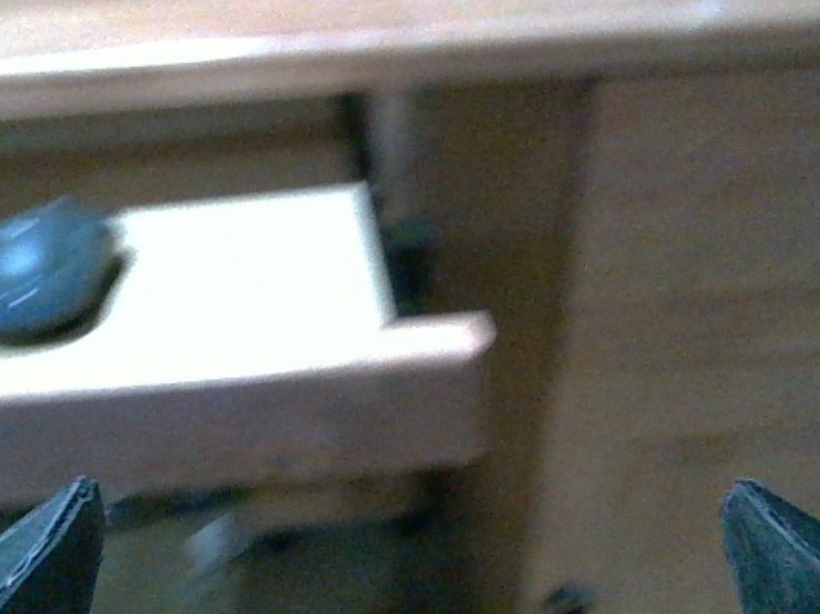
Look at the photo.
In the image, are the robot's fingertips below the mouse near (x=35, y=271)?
yes

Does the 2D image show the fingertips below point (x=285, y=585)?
no

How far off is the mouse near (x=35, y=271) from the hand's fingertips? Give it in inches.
8.8 inches

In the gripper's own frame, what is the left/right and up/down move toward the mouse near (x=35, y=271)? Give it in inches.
4.8 inches to the left, then 2.0 inches down

